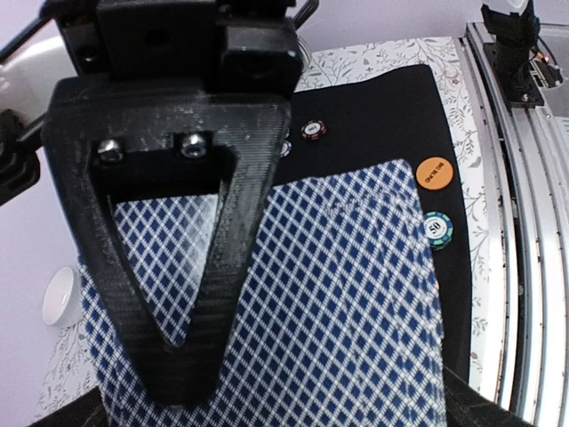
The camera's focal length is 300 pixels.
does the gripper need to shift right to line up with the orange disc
yes

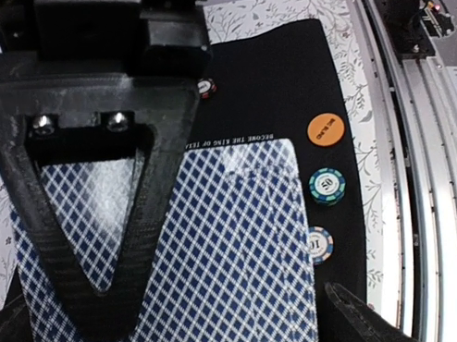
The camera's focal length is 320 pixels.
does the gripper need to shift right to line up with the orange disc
yes

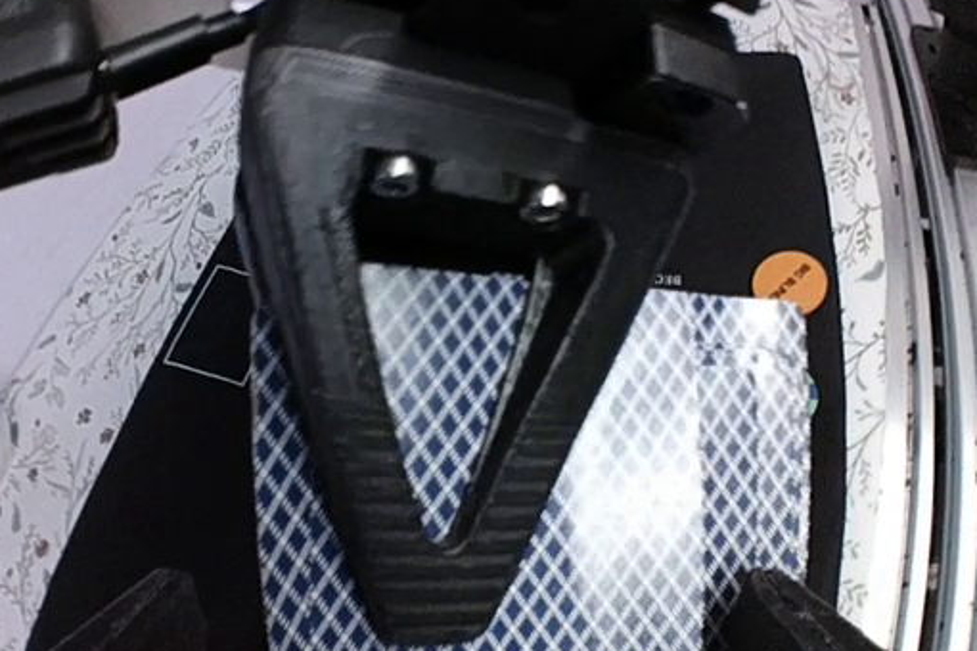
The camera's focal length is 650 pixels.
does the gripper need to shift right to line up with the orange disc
yes

